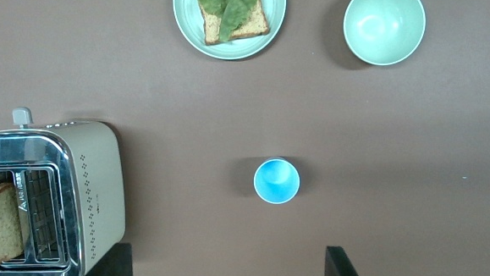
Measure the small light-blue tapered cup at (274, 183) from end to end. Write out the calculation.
True span ≈ 8.1 cm
Edges: (261, 197), (292, 165)
Apparent span = sqrt((292 - 261)^2 + (197 - 165)^2) = 45 px
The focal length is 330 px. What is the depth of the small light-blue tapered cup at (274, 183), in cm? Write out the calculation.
Depth = focal length * true span / apparent span = 330 * 8.1 / 45 = 59.4 cm
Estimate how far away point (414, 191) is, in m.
0.635
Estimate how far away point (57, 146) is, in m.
0.460
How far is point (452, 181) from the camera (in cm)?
63.1
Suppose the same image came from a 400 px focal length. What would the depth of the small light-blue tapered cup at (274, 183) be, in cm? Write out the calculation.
Depth = focal length * true span / apparent span = 400 * 8.1 / 45 = 72.0 cm
